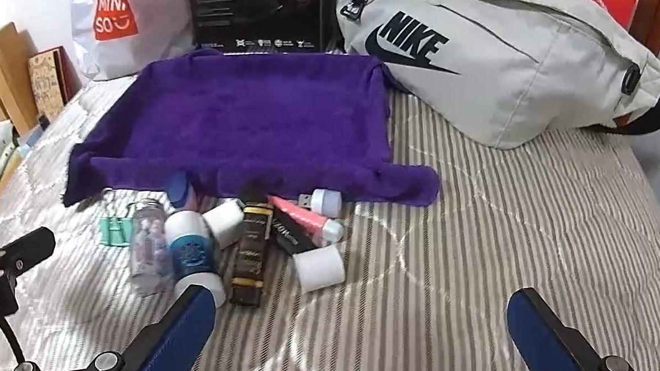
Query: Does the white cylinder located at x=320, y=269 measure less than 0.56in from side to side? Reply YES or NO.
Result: NO
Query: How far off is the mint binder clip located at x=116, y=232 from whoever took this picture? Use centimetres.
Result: 25.6
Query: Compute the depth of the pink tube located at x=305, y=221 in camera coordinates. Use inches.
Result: 10.9
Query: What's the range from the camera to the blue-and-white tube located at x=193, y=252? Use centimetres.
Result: 22.4
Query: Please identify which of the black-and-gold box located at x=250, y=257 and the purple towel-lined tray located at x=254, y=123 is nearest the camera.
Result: black-and-gold box
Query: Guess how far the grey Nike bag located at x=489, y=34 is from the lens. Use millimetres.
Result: 298
